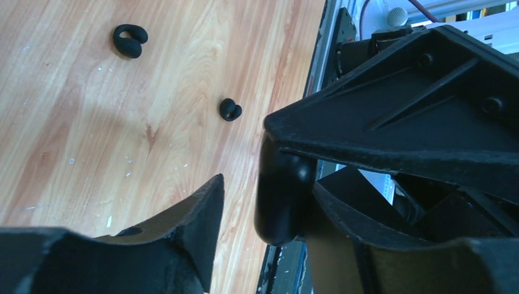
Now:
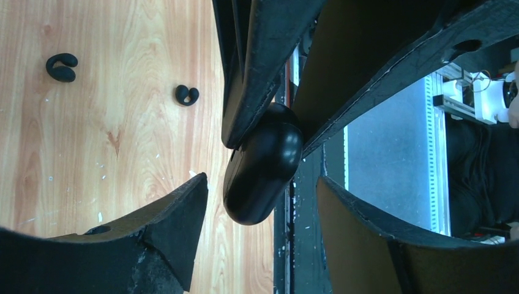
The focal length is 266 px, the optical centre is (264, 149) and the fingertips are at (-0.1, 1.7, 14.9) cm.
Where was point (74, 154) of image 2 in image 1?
[106, 139]
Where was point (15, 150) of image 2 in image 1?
[45, 116]
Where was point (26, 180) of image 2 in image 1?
[43, 156]
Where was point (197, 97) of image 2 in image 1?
[239, 115]
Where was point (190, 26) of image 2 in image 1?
[249, 45]
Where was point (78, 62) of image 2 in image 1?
[147, 40]
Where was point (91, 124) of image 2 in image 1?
[135, 110]
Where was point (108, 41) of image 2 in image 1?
[177, 30]
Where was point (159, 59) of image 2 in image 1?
[215, 65]
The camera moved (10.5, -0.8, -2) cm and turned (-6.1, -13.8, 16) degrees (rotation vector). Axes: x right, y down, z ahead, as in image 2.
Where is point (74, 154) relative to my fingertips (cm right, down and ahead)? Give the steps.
In image 1: (106, 139)
Lens distortion: small
Without the rotation = (106, 139) rotated by (6.1, 13.8, -16) degrees = (182, 145)
Disparity in x = 182 - 74 = 108 px
Pixels from centre = 182 - 264 = -82 px
Depth = (focal length * move right - pixels from centre * move ahead) / disparity = (266 * 10.5 - (-82) * (-2)) / 108 = (2793 - 164) / 108 = 2629 / 108 = 24.3 cm
Right of the camera: about -17.6 cm
Down from the camera: about 0.5 cm
Offset = (right, down, depth) - fingertips = (-17.6, 0.5, 24.3) - (-0.1, 1.7, 14.9) = (-17.5, -1.2, 9.4) cm
Would the fingertips close on that exact spot? no
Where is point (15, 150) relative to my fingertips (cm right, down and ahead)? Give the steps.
In image 1: (45, 116)
Lens distortion: small
Without the rotation = (45, 116) rotated by (6.1, 13.8, -16) degrees = (131, 139)
Disparity in x = 131 - 15 = 116 px
Pixels from centre = 131 - 264 = -133 px
Depth = (focal length * move right - pixels from centre * move ahead) / disparity = (266 * 10.5 - (-133) * (-2)) / 116 = (2793 - 266) / 116 = 2527 / 116 = 21.8 cm
Right of the camera: about -20.7 cm
Down from the camera: about 0.1 cm
Offset = (right, down, depth) - fingertips = (-20.7, 0.1, 21.8) - (-0.1, 1.7, 14.9) = (-20.6, -1.6, 6.9) cm
Would the fingertips close on that exact spot? no
